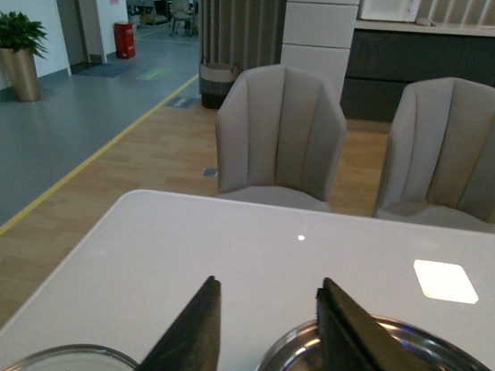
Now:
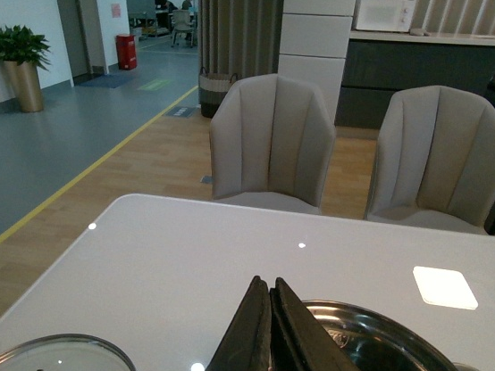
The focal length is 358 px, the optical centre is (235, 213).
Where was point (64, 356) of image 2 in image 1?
[74, 368]
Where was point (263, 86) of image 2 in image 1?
[271, 77]
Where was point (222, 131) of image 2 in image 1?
[228, 123]
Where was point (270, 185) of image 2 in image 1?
[277, 180]
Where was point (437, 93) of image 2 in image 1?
[451, 85]
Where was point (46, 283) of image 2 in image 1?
[52, 287]
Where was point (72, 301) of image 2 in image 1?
[81, 307]
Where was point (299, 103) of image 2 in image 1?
[308, 95]
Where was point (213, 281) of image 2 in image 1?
[229, 285]
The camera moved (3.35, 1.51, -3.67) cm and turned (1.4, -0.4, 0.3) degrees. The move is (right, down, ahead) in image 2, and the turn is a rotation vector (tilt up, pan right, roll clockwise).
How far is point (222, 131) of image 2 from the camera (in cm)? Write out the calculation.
Match in image 1: (228, 123)
Lens distortion: small
Corrected for the turn = (228, 123) rotated by (-1.4, 0.4, -0.3) degrees = (230, 132)
Parallax in x = 230 - 222 = 8 px, too small to triangulate
Depth by eye: about 138.0 cm
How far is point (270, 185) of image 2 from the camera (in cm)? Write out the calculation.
Match in image 1: (277, 180)
Lens distortion: small
Corrected for the turn = (277, 180) rotated by (-1.4, 0.4, -0.3) degrees = (279, 189)
Parallax in x = 279 - 270 = 9 px, too small to triangulate
Depth by eye: about 156.4 cm
